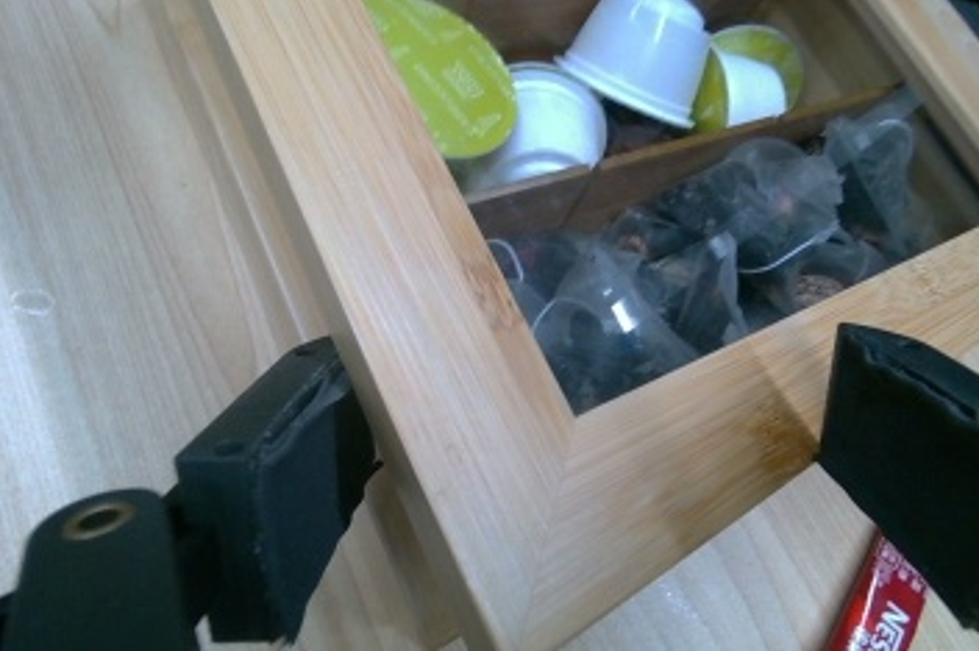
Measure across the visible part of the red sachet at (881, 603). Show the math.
Real size ≈ 2.4 cm
Endpoints: (852, 590), (918, 619)
Apparent size = √((918 − 852)² + (619 − 590)²) = 72 px
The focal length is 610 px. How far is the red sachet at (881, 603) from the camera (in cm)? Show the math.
Distance = focal length × real size / apparent size = 610 × 2.4 / 72 = 20.3 cm
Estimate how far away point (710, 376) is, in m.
0.093
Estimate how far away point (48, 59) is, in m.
0.193
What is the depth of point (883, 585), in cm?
20.6
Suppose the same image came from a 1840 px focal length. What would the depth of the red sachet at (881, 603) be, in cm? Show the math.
Distance = focal length × real size / apparent size = 1840 × 2.4 / 72 = 61.3 cm
